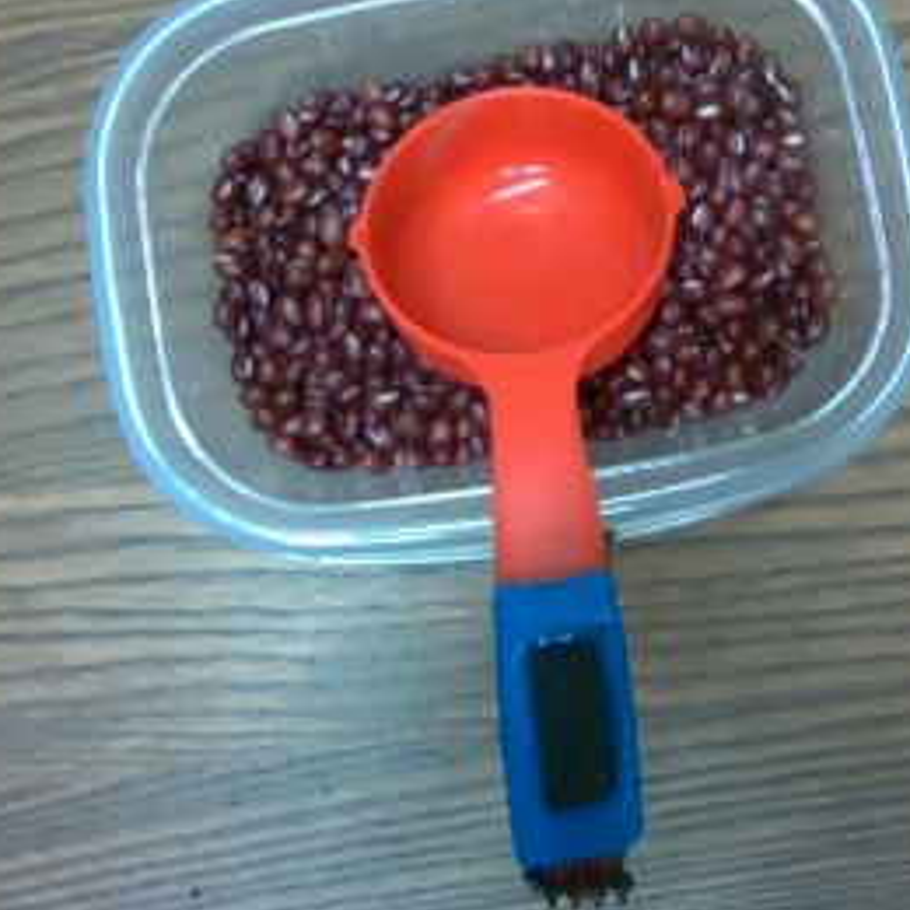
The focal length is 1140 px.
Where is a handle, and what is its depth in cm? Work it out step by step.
Position in the image: (547, 484)
Edges: (523, 358), (554, 580)
Size in the image = sqrt((554 - 523)^2 + (580 - 358)^2) = 224 px
True size ≈ 4.1 cm
Distance from the camera = focal length * true size / size in the image = 1140 * 4.1 / 224 = 20.9 cm
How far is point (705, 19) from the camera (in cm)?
24.4
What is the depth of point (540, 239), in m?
0.252
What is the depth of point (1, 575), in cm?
28.7
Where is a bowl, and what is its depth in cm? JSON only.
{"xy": [421, 1], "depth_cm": 22.9}
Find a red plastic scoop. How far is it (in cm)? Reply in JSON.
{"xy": [523, 204], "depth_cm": 25.4}
